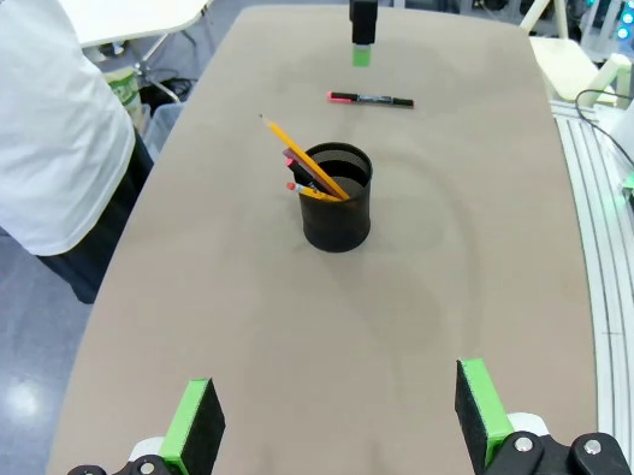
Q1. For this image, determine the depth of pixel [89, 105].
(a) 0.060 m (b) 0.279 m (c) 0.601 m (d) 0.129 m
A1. c

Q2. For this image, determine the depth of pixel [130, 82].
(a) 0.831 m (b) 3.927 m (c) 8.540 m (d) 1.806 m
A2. d

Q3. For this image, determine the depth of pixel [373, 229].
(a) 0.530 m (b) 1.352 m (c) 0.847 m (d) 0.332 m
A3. a

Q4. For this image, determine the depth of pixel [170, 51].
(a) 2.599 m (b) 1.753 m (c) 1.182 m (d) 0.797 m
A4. a

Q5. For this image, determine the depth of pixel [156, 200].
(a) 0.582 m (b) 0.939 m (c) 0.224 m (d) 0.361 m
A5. a

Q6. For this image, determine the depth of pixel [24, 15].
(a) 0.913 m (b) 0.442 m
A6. b

